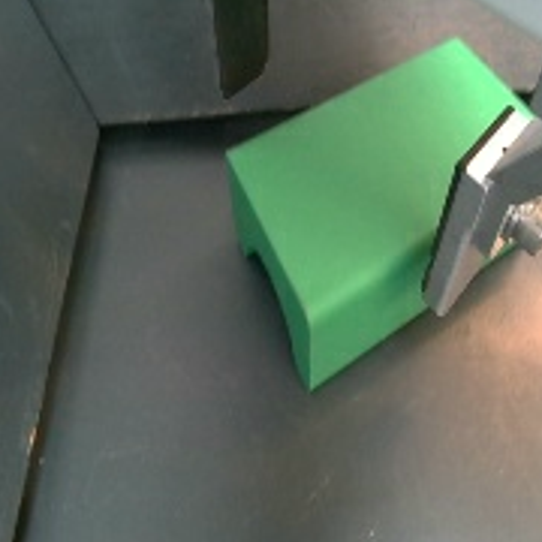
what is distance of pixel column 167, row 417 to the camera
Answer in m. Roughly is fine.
I'd say 0.16 metres.
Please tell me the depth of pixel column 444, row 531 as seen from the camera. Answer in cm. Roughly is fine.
13 centimetres or so.
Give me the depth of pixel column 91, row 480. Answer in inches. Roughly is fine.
That's 6 inches.
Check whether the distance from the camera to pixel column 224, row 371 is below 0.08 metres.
no
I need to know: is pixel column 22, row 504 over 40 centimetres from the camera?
no
